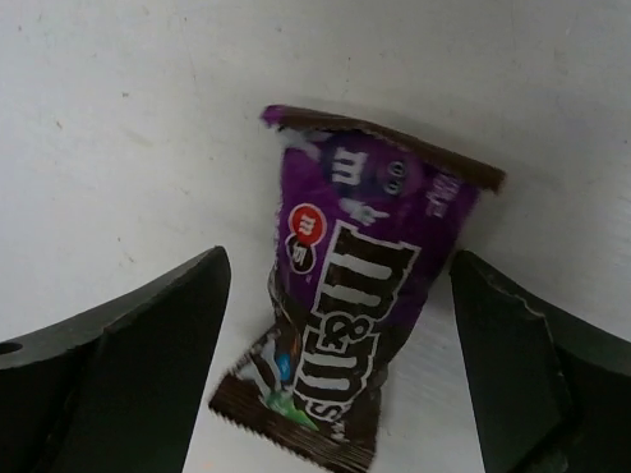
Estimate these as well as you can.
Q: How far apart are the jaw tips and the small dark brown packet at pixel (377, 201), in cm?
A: 3.9 cm.
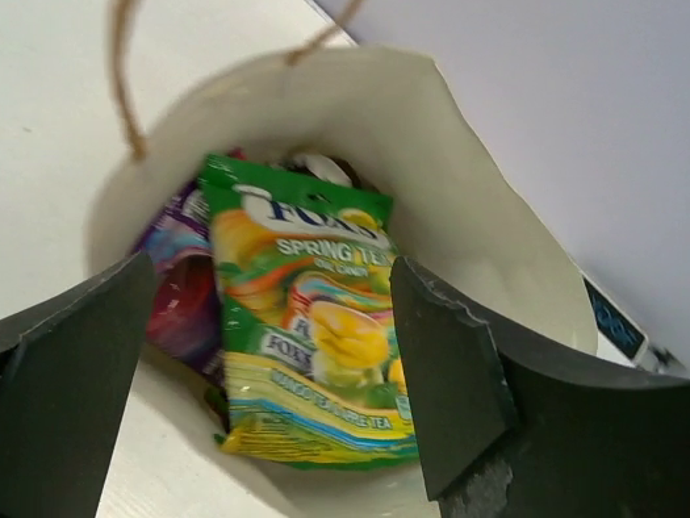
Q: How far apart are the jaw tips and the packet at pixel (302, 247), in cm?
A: 12.3 cm.
